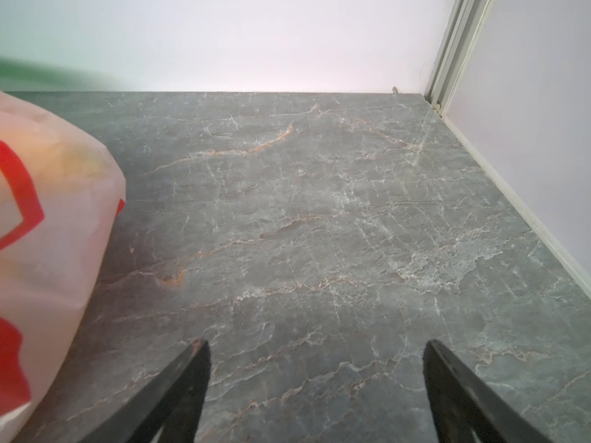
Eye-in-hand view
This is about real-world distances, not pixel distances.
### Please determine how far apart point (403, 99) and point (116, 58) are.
17.0 in

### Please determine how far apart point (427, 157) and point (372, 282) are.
7.0 in

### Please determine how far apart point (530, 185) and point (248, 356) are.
12.8 in

